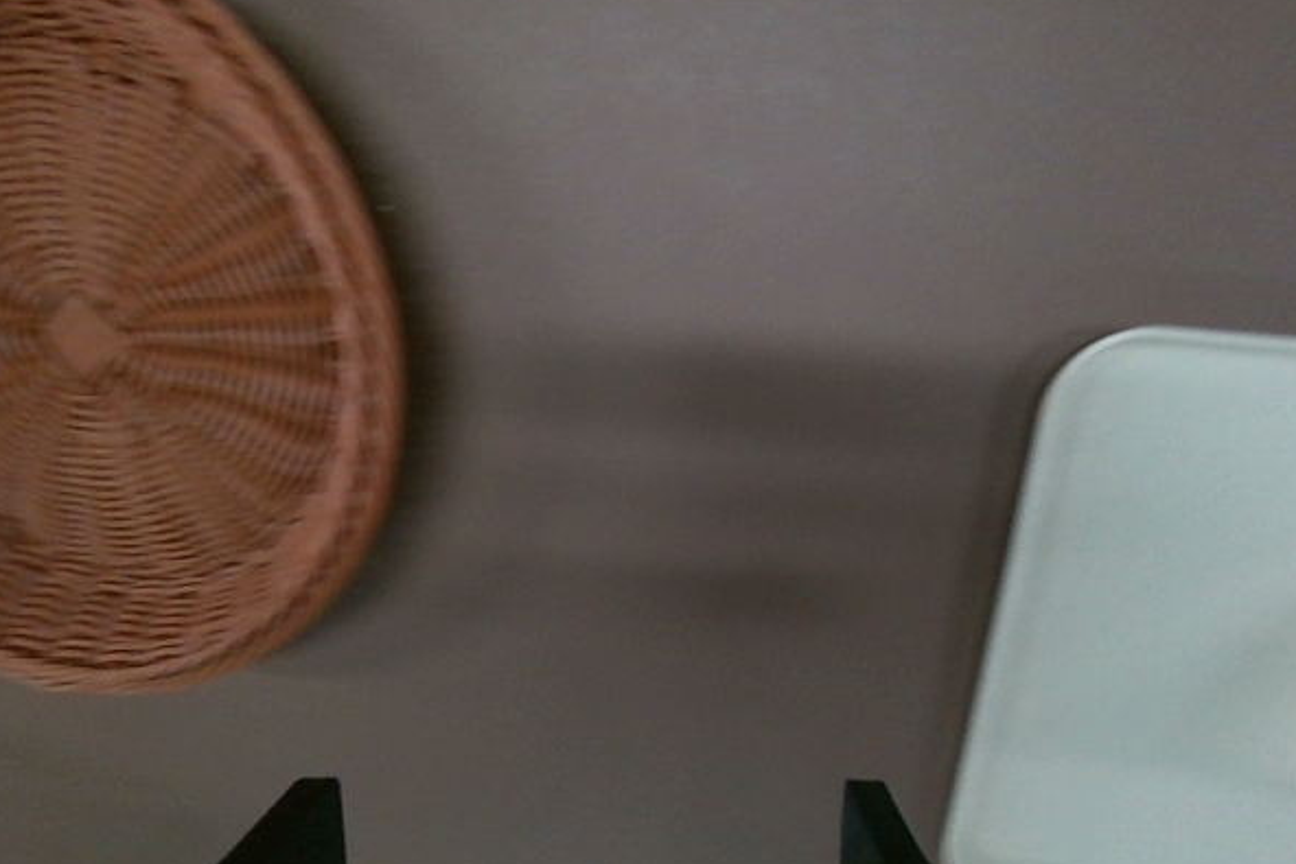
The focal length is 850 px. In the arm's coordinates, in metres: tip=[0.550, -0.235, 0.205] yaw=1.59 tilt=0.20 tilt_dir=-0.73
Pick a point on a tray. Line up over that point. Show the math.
Tray: at (1183, 639)
Going straight down, the gripper lands at: (695, 499)
Gap right in the image ≈ 0.201 m
Gap up in the image ≈ -0.056 m
Image right, in the arm's axes = (cos(yaw), sin(yaw)) = (cos(1.59), sin(1.59)) = (-0.019, 1.000)
Image up, in the arm's axes = (-sin(yaw), cos(yaw)) = (-1.000, -0.019)
Move = gap right × image right + gap up × image up = 0.201 × (-0.019, 1.000) + (-0.056) × (-1.000, -0.019) = (0.052, 0.202) m
Target = tip + move = (0.550, -0.235) + (0.052, 0.202) = (0.602, -0.033) m
Distance to move = √(0.052² + 0.202²) = 0.209 m
Lined up before the move (within 0.02 m)? 0.209 ≥ 0.02, so no
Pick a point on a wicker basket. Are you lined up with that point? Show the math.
Wicker basket: at (143, 346)
Going straight down, the gripper lands at: (695, 499)
Gap right in the image ≈ -0.228 m
Gap up in the image ≈ 0.064 m
Image right, in the arm's axes = (cos(yaw), sin(yaw)) = (cos(1.59), sin(1.59)) = (-0.019, 1.000)
Image up, in the arm's axes = (-sin(yaw), cos(yaw)) = (-1.000, -0.019)
Move = gap right × image right + gap up × image up = -0.228 × (-0.019, 1.000) + 0.064 × (-1.000, -0.019) = (-0.060, -0.229) m
Target = tip + move = (0.550, -0.235) + (-0.060, -0.229) = (0.490, -0.464) m
Distance to move = √((-0.060)² + (-0.229)²) = 0.237 m
Lined up (within 0.02 m)? 0.237 ≥ 0.02, so no
